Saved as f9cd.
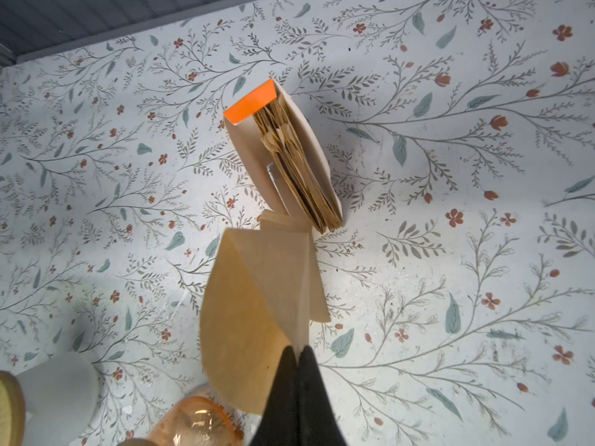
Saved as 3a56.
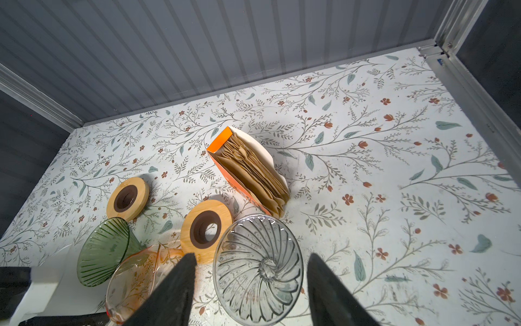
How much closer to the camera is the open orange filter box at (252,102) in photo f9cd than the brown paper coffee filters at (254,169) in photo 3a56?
2.7 in.
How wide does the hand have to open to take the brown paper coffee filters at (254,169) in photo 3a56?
1.8 in.
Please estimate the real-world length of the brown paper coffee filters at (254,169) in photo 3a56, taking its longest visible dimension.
5.3 in.
